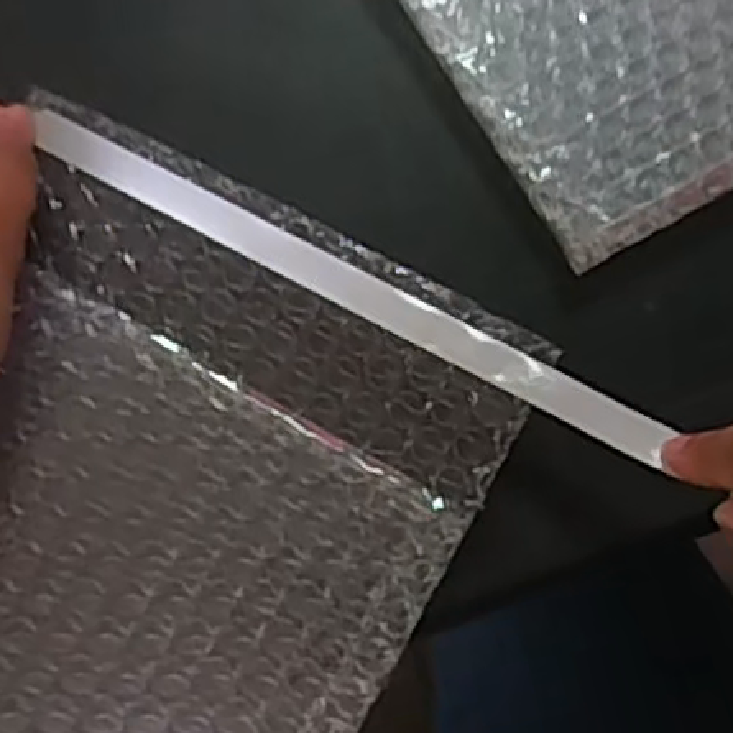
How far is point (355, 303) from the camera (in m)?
0.31
